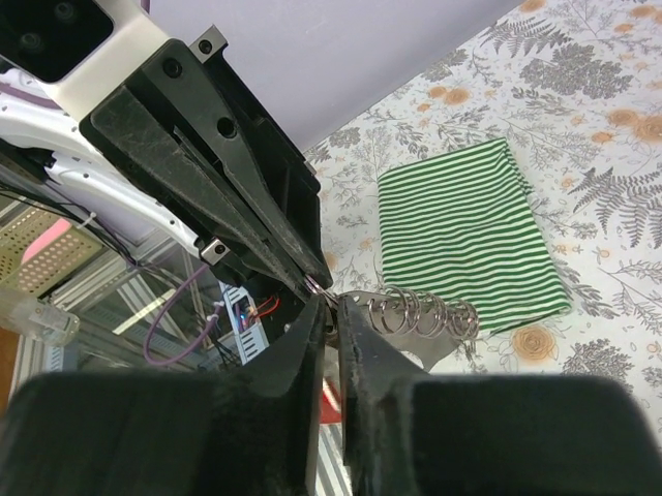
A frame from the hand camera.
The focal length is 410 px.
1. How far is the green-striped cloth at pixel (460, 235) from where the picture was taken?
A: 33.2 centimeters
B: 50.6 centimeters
B: 50.6 centimeters
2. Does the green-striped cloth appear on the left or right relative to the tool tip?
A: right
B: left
A: right
